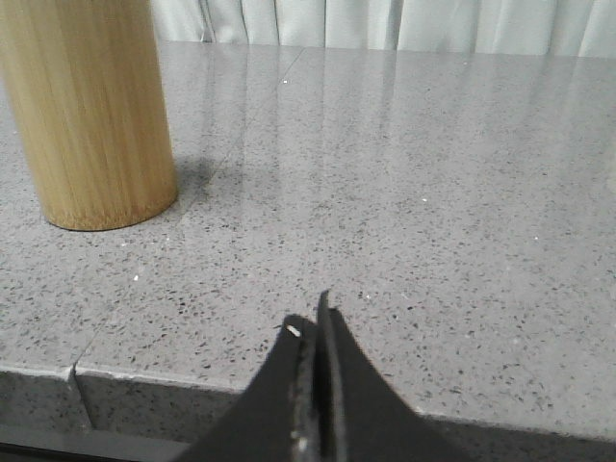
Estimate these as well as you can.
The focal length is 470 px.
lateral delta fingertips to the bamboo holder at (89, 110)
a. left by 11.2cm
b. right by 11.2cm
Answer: a. left by 11.2cm
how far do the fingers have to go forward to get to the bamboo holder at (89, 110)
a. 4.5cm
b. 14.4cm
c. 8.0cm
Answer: b. 14.4cm
